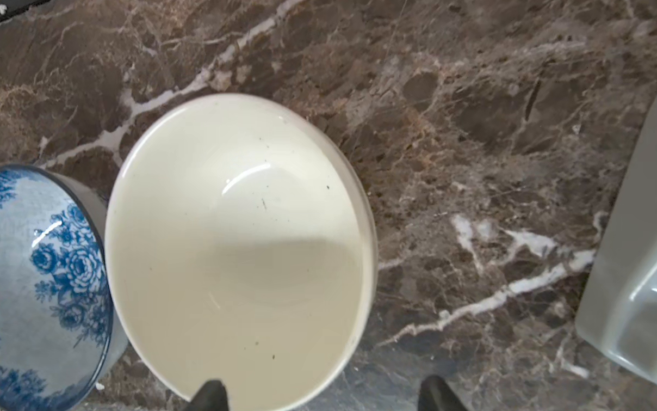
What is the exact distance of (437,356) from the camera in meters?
0.181

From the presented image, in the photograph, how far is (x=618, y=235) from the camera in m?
0.148

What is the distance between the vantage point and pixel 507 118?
6.55 inches

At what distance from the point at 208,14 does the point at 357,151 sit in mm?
114

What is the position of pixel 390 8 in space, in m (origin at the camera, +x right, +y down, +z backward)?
(0.030, -0.090, -0.177)

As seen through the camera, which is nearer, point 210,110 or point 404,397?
point 210,110

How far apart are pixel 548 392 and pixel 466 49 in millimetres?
150

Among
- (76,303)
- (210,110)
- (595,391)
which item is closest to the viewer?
(210,110)

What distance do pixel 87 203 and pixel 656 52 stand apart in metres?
0.257

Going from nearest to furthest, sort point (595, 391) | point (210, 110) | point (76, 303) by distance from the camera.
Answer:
point (210, 110) < point (595, 391) < point (76, 303)

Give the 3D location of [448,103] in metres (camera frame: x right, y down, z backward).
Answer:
(0.057, -0.046, -0.173)

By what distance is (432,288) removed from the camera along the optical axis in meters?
0.180

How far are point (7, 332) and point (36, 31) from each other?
18.0 cm

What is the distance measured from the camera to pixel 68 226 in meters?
0.221

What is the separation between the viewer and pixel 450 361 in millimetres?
180

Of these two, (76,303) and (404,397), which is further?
(76,303)

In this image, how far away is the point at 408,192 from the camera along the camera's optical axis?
0.181 meters

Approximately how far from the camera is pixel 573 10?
0.514 ft

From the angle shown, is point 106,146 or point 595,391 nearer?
point 595,391

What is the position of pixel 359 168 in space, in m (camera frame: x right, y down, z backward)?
(0.016, -0.018, -0.187)

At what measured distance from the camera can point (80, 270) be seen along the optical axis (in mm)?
226

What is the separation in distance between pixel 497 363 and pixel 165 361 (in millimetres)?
148

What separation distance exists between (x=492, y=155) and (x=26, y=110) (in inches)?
11.64
